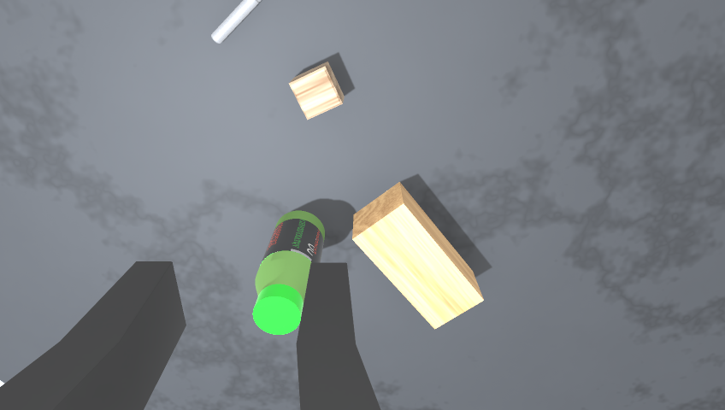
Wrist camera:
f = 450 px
Where's the block at (415, 256) relative to the claw, left or right?
Answer: right
how far forward must the claw go to be level with the bottle at (287, 272)
Give it in mm. Just the number.
Answer: 170
Out of the block at (317, 90) and the point at (451, 56), which is closer to the end effector?
Answer: block at (317, 90)
How far are the tips of the gripper jaws from the point at (659, 289) in mm? Just the number.
Answer: 427
Would the block at (415, 256) remain out ahead of the end effector after it moves 400 millimetres forward?
Answer: No
The distance from the gripper fingertips to the point at (204, 227) is what in mm? Just the number.
Answer: 307
